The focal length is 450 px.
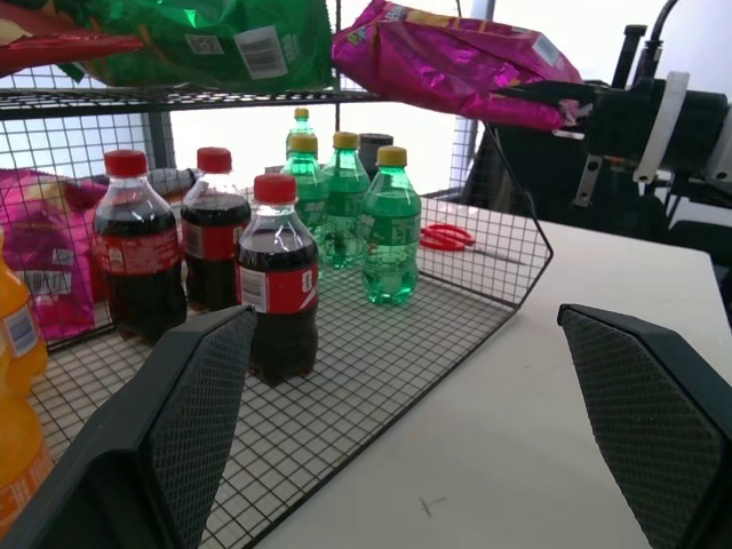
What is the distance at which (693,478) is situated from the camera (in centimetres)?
6.3

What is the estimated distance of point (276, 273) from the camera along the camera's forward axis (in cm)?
30.5

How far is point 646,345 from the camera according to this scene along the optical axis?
7.5 cm

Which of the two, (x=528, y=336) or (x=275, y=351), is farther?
(x=528, y=336)

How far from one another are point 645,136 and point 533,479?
0.224 meters

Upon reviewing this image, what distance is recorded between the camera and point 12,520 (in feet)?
0.601

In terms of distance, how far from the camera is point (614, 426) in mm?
82

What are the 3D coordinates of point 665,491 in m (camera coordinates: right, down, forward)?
(0.046, 0.033, 0.069)

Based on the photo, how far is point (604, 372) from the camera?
86mm

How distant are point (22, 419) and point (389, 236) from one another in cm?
31.6

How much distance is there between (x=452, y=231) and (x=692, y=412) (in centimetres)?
64.4

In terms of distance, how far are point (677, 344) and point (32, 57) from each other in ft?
0.749

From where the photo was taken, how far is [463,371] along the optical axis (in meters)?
0.375

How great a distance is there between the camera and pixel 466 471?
0.908 ft

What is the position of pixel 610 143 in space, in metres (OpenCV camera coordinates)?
(0.154, -0.084, 0.283)

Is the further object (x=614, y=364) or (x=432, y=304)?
(x=432, y=304)

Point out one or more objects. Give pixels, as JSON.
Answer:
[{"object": "green bottles", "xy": [355, 206]}]

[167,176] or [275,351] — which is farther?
[167,176]
